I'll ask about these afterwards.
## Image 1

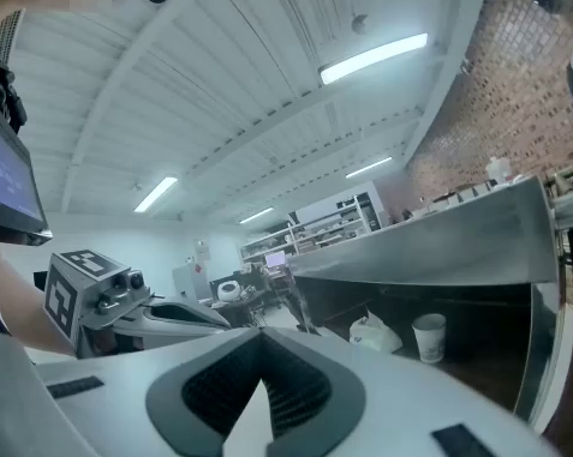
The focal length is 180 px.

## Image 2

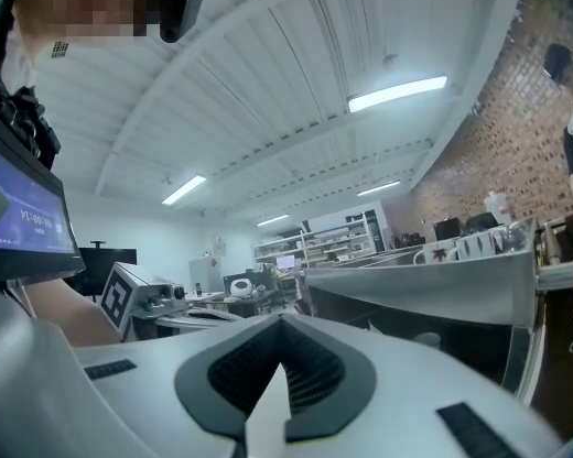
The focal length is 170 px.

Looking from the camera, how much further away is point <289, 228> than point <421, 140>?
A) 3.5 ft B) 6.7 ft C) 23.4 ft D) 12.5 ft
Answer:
B
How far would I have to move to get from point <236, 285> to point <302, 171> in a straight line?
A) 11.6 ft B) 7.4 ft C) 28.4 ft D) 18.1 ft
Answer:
B
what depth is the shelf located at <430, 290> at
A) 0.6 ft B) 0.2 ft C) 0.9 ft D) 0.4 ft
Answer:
A
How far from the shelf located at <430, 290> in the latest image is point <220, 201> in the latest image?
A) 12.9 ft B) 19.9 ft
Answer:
A
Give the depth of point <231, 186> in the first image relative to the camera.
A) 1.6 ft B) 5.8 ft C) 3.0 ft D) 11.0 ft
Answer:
D
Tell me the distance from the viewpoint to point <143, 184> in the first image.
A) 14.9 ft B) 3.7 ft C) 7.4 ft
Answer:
C
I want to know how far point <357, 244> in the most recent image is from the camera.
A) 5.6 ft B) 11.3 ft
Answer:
B
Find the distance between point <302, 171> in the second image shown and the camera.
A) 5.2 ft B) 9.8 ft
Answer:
B
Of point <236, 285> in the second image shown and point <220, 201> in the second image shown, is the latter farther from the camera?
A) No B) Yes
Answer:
B
